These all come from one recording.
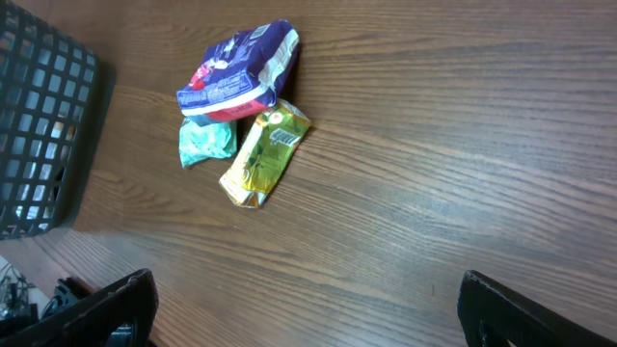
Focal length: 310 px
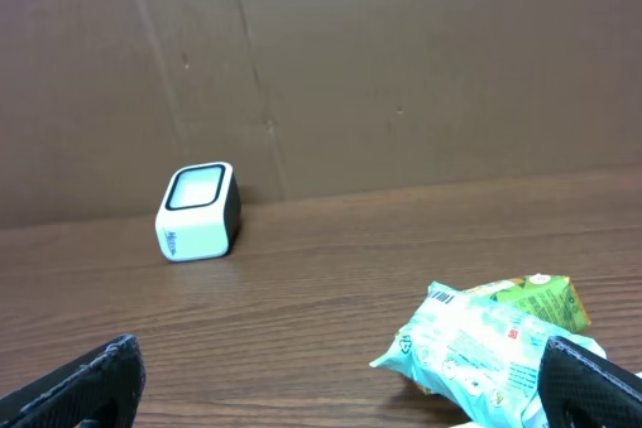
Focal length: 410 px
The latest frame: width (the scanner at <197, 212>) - 0.110m
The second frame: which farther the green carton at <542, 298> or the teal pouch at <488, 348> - the green carton
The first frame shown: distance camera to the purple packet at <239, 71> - 0.326m
